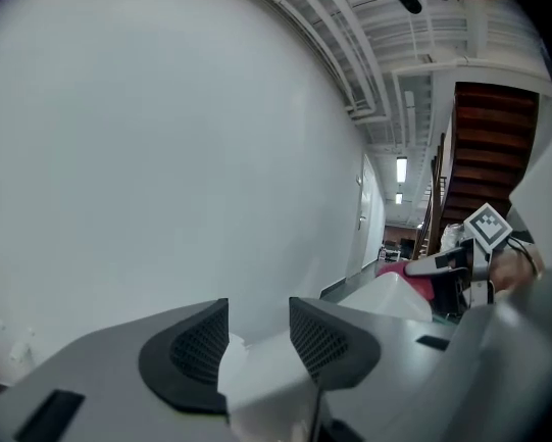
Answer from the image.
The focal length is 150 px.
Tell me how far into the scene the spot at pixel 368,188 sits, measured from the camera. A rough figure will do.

258 cm

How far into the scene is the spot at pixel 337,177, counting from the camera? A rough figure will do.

142 cm

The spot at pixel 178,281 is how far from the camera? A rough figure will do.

46 cm

